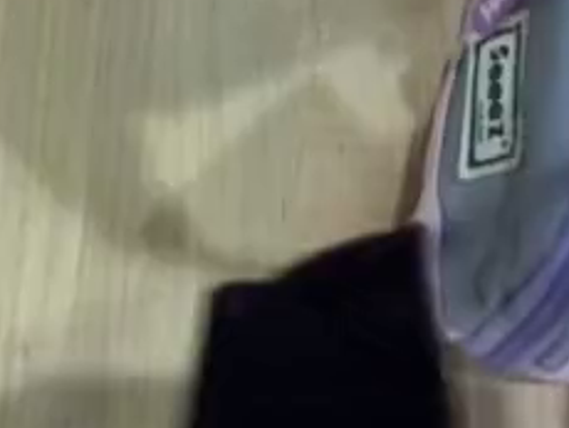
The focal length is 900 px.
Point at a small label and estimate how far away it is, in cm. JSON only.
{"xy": [488, 154], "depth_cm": 22.2}
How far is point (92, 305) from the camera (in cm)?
25.8
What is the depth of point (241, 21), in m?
0.288
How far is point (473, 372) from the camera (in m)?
0.263
